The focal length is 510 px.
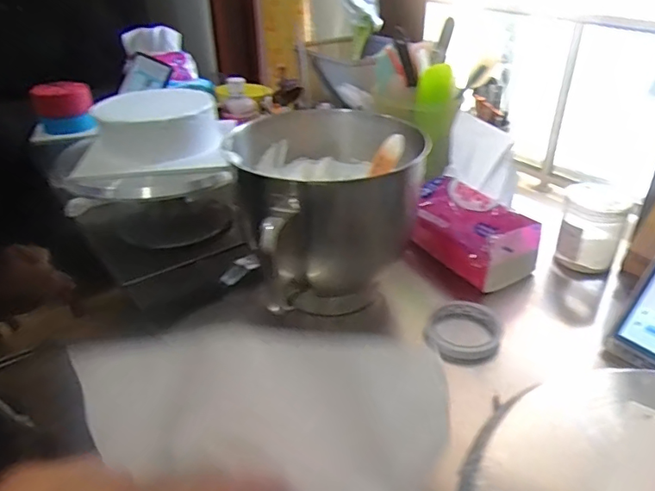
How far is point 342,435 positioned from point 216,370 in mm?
60

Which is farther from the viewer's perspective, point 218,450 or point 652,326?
point 652,326

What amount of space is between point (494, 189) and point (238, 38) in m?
1.25

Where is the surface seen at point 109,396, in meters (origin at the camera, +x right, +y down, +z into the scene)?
(-0.064, 0.045, 0.156)

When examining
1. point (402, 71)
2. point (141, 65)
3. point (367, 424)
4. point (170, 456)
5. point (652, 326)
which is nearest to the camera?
point (170, 456)

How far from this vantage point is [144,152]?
80.4 cm

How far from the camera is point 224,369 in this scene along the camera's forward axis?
16.5 centimetres

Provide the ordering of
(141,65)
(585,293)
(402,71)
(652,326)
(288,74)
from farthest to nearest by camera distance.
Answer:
1. (141,65)
2. (288,74)
3. (402,71)
4. (585,293)
5. (652,326)

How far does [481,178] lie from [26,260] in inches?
45.72

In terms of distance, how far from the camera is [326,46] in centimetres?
109.8

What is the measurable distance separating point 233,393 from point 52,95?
4.078ft

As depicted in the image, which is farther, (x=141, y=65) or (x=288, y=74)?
(x=141, y=65)

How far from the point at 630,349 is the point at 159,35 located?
149.5 centimetres

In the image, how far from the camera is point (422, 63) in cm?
79.3

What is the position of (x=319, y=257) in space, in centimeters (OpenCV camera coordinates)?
(-0.9, 1.4, 62.3)

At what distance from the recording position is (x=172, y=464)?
0.17 m

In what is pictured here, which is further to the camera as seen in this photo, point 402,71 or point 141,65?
point 141,65

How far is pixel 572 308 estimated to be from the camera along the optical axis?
0.73m

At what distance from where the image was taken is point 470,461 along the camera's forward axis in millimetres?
332

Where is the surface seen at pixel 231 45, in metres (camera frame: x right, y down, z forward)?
(-0.303, -0.639, 1.658)

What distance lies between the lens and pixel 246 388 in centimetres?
17.3

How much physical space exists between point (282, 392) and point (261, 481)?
0.04 meters

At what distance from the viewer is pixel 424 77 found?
31.20 inches
